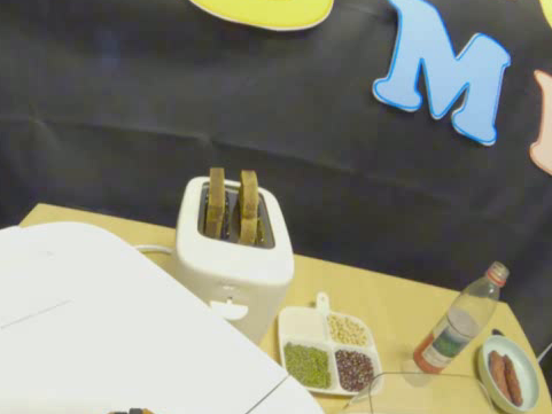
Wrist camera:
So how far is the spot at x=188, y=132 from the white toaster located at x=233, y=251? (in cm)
37.4 centimetres
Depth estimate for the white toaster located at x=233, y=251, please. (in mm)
411 millimetres
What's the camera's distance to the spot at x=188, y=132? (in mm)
689 millimetres
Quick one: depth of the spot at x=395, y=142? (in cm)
76.7 centimetres
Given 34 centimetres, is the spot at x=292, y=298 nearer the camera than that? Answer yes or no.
no
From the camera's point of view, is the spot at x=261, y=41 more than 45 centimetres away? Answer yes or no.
yes
